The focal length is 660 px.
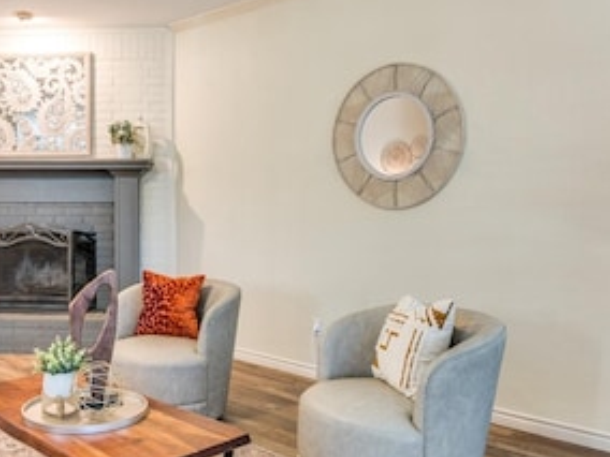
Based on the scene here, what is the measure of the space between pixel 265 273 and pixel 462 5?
224 centimetres

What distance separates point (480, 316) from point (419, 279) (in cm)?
111

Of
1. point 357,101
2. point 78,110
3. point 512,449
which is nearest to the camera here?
point 512,449

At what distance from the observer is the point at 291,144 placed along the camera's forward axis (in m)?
4.67

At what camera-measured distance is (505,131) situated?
3.70m

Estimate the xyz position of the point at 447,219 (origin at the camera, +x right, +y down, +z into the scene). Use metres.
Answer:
(0.78, -0.06, 3.91)

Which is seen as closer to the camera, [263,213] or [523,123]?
[523,123]

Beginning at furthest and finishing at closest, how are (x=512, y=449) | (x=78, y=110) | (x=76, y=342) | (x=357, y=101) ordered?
(x=78, y=110)
(x=357, y=101)
(x=512, y=449)
(x=76, y=342)

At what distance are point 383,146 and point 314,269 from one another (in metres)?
0.96

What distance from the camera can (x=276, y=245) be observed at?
480 cm

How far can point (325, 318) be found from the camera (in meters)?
4.49

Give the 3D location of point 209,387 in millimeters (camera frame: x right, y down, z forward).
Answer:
(-507, 819, 3413)

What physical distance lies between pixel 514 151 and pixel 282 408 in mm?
1927

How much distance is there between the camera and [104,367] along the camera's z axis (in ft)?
7.94

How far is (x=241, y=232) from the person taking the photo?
16.5 feet

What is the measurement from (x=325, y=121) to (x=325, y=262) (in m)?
0.95

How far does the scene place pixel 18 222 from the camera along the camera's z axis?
5.28 metres

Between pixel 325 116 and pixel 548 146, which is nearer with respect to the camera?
pixel 548 146

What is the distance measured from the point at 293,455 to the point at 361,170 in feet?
6.04

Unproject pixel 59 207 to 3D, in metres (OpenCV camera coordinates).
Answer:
(-2.08, -0.18, 5.33)

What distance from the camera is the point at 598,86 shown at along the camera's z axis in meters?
3.42

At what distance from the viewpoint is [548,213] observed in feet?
11.7

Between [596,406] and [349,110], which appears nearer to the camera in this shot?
[596,406]
